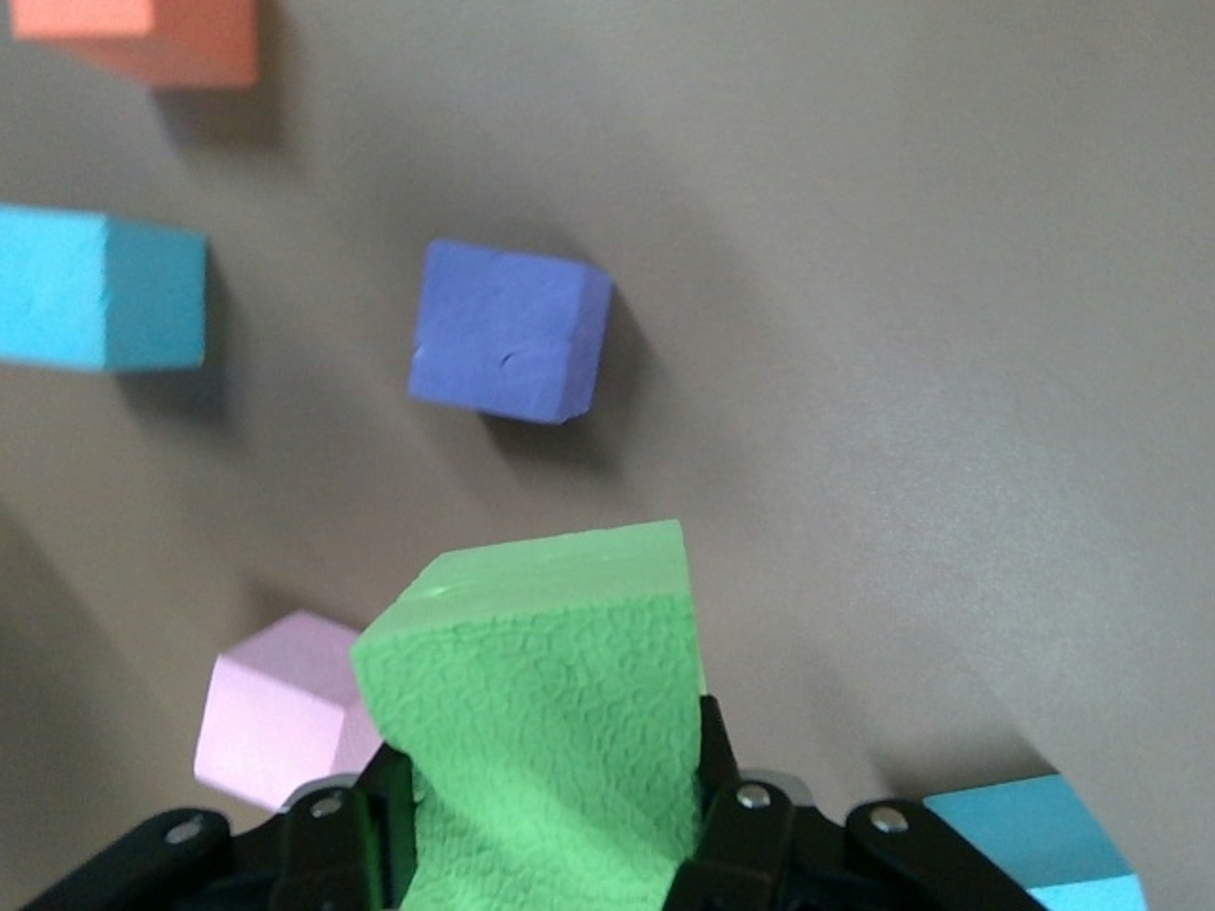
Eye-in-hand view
### In a depth map where nearer surfaces are rendered brighter, which of the pink block at pixel (285,720) or the green block at pixel (534,669) would appear brighter?
1. the green block
2. the pink block
1

### With only leftward moves allowed in the camera's view, which of the pink block at pixel (285,720) or the green block at pixel (534,669) should be moved to close the gap between them?
1. the green block
2. the pink block
1

### Sweeping the gripper from the image's right edge toward its left edge, which object does it meet first, the green block at pixel (534,669) or the pink block at pixel (285,720)?
1. the pink block
2. the green block
2

### From the camera's view, which of left or right makes the statement 'the turquoise block at pixel (1035,826) lies to the ___ of the blue block at pixel (513,323)' untrue?
1. left
2. right
1

### To put the blue block at pixel (513,323) on the opposite side of the turquoise block at pixel (1035,826) in the camera's view, should it be moved left or right?
1. left
2. right
2

